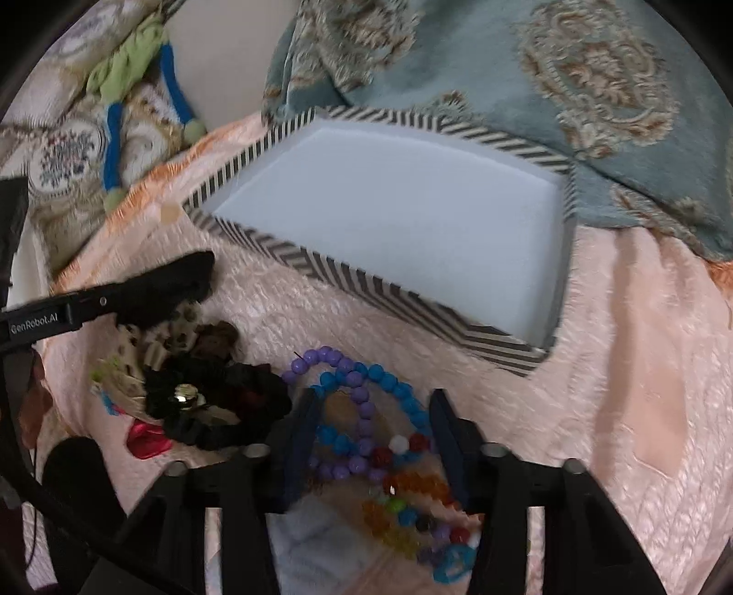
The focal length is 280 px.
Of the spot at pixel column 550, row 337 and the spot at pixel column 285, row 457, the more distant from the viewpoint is the spot at pixel column 550, row 337.
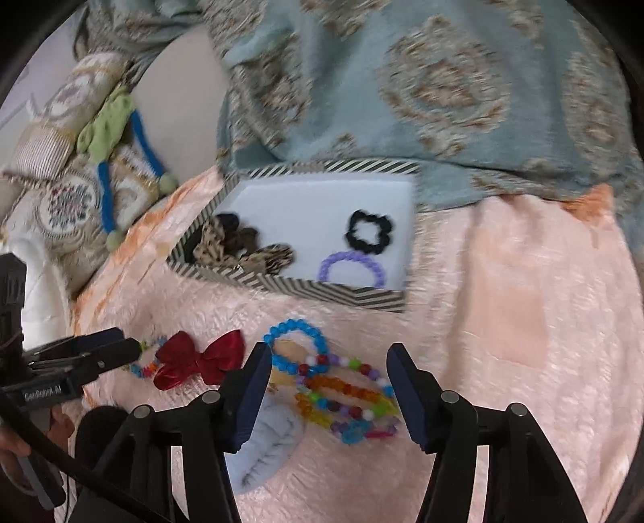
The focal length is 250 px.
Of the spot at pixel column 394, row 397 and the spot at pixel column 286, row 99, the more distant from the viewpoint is the spot at pixel column 286, row 99.
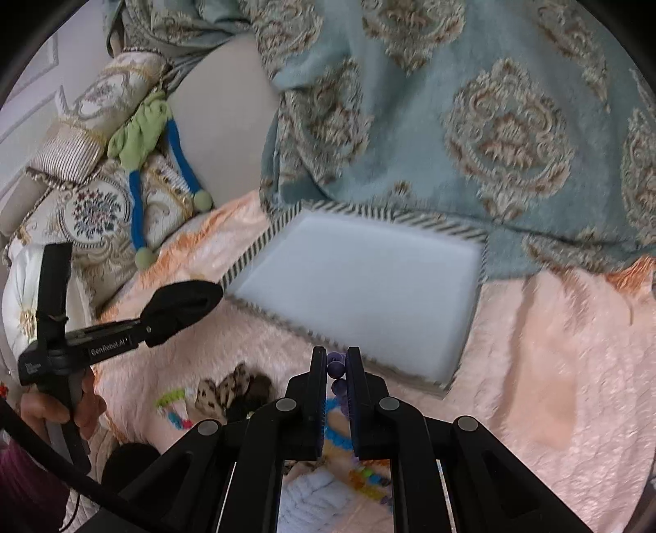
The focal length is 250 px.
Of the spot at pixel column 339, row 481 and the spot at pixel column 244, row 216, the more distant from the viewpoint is the spot at pixel column 244, row 216.
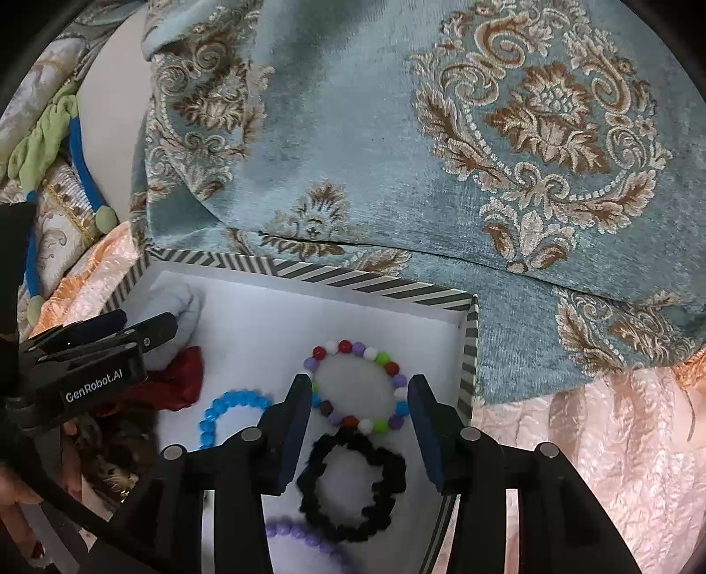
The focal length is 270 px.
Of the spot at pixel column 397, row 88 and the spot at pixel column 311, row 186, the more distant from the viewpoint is the spot at pixel column 311, row 186.
